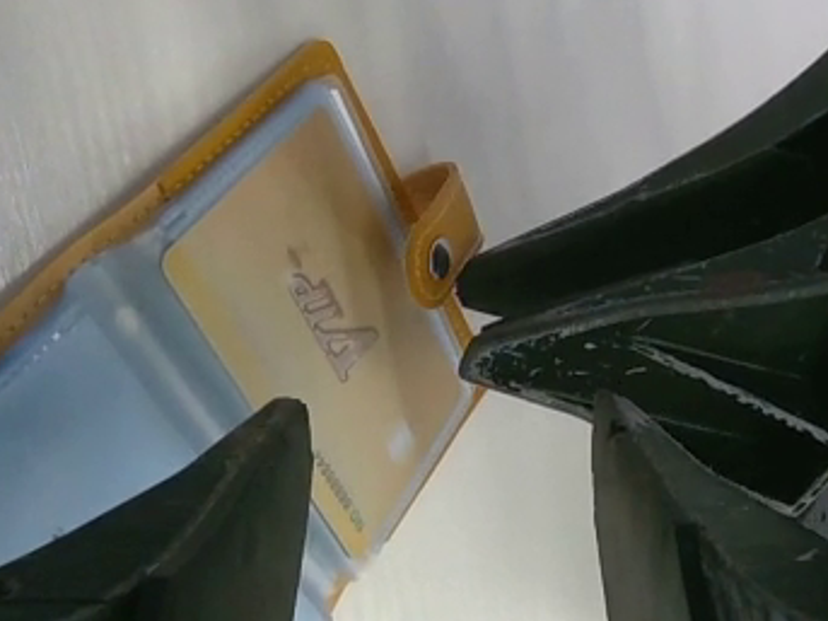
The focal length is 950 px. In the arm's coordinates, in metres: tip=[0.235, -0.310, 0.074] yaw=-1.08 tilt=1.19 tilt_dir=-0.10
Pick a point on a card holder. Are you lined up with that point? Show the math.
Card holder: at (276, 267)
Spot straight below the gripper: (228, 401)
Gap right in the image ≈ 0.011 m
Gap up in the image ≈ 0.026 m
Image right, in the arm's axes = (cos(yaw), sin(yaw)) = (cos(-1.08), sin(-1.08)) = (0.471, -0.882)
Image up, in the arm's axes = (-sin(yaw), cos(yaw)) = (0.882, 0.471)
Move = gap right × image right + gap up × image up = 0.011 × (0.471, -0.882) + 0.026 × (0.882, 0.471) = (0.028, 0.003) m
Goal = tip + move = (0.235, -0.310) + (0.028, 0.003) = (0.263, -0.307) m
Length of the move = √(0.028² + 0.003²) = 0.028 m
Lined up (within 0.02 m)? 0.028 ≥ 0.02, so no
